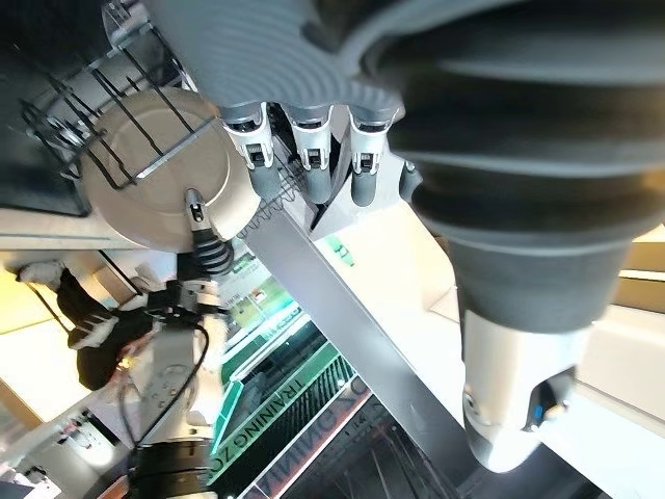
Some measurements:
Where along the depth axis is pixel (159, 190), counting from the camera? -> roughly 31.2 centimeters
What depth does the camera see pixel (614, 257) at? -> roughly 6.8 centimeters
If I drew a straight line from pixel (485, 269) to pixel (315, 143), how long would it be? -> roughly 10.1 centimeters
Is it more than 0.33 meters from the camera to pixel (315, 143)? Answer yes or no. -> no
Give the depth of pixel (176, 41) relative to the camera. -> roughly 6.6 centimeters
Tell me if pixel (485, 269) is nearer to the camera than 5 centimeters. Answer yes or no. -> no
